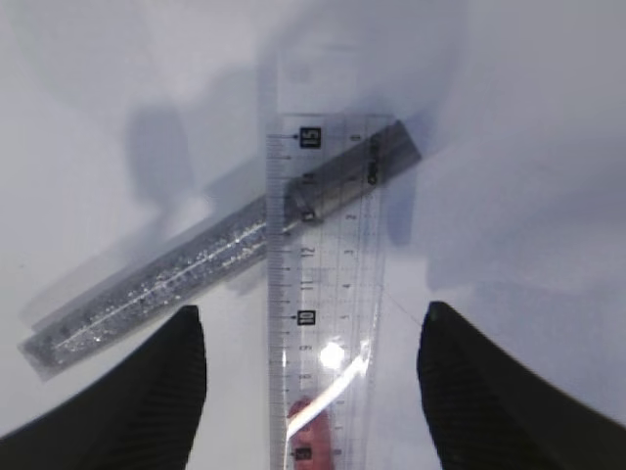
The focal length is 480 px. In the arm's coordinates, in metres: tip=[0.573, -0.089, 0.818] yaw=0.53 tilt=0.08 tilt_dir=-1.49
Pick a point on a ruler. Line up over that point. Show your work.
Ruler: pixel (323, 324)
Spot straight below the gripper: (311, 266)
Offset right in the picture: about 0.003 m
Offset up in the picture: about -0.020 m
Picture right, in the arm's axes = (cos(yaw), sin(yaw)) = (cos(0.53), sin(0.53)) = (0.863, 0.506)
Picture up, in the arm's axes = (-sin(yaw), cos(yaw)) = (-0.506, 0.863)
Move = offset right * picture right + offset up * picture up = 0.003 * (0.863, 0.506) + (-0.020) * (-0.506, 0.863) = (0.013, -0.016) m
Target = tip + move = (0.573, -0.089) + (0.013, -0.016) = (0.586, -0.105) m
Length of the move = sqrt(0.013^2 + (-0.016)^2) = 0.021 m
Lined up to begin with (within 0.02 m)? 0.021 >= 0.02, so no
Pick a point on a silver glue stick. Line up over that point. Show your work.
Silver glue stick: pixel (177, 279)
Spot straight below the gripper: (311, 266)
Offset right in the picture: about -0.039 m
Offset up in the picture: about -0.001 m
Picture right, in the arm's axes = (cos(yaw), sin(yaw)) = (cos(0.53), sin(0.53)) = (0.863, 0.506)
Picture up, in the arm's axes = (-sin(yaw), cos(yaw)) = (-0.506, 0.863)
Move = offset right * picture right + offset up * picture up = -0.039 * (0.863, 0.506) + (-0.001) * (-0.506, 0.863) = (-0.033, -0.021) m
Target = tip + move = (0.573, -0.089) + (-0.033, -0.021) = (0.540, -0.110) m
Length of the move = sqrt((-0.033)^2 + (-0.021)^2) = 0.039 m
Lined up to begin with (within 0.02 m)? 0.039 >= 0.02, so no
